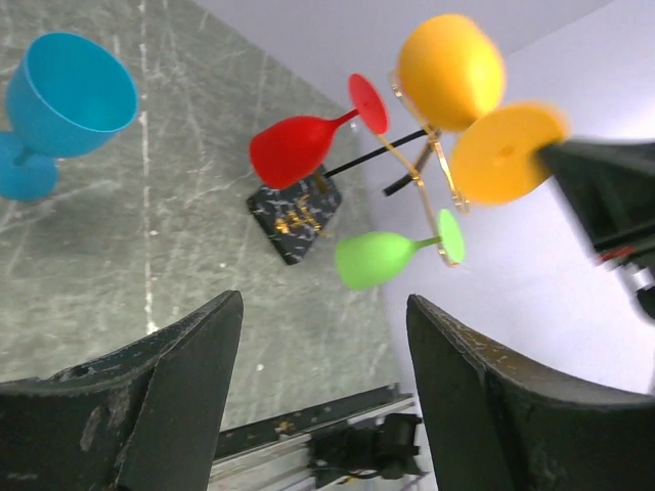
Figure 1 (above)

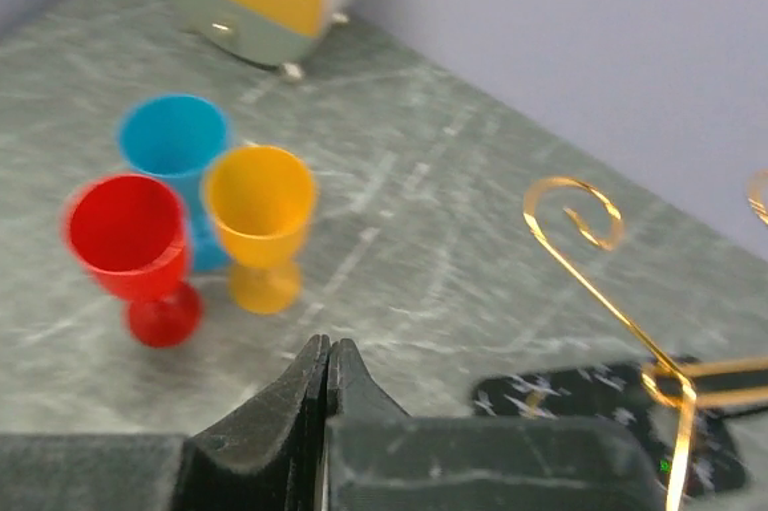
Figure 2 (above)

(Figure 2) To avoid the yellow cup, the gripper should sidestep right.
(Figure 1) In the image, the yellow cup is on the right.
